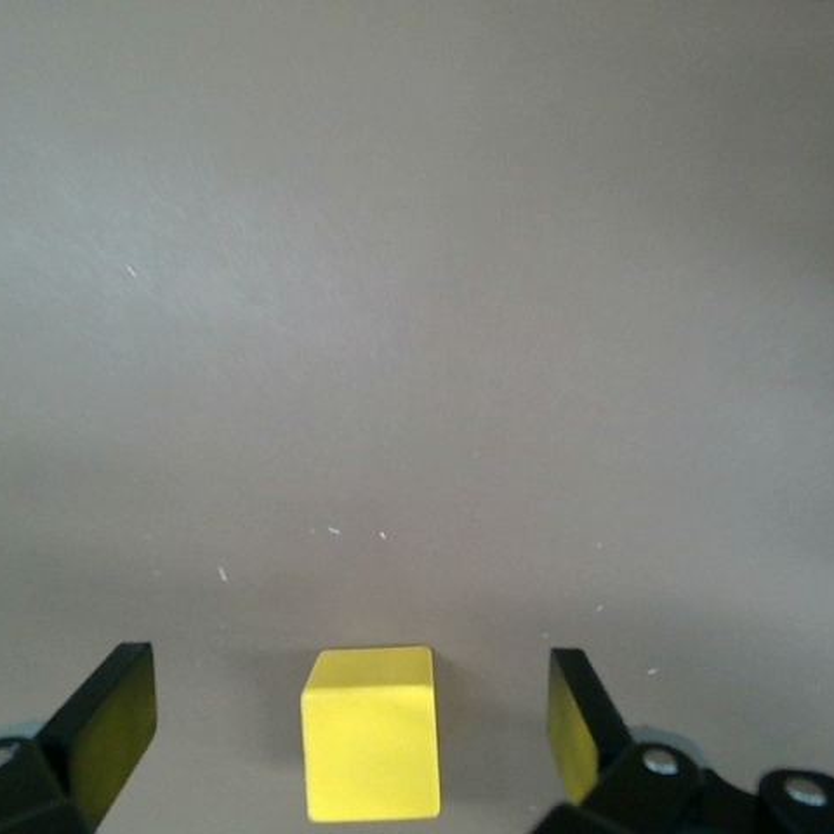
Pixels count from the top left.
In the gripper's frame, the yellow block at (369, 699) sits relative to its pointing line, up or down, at 0.053 m down.
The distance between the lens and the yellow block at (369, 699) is 0.248 m.
